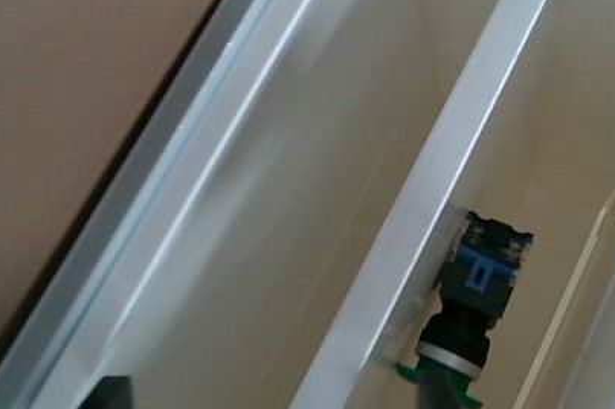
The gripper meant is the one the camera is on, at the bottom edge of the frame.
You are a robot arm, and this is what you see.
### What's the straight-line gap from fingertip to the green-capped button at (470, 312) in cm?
roughly 12.0cm

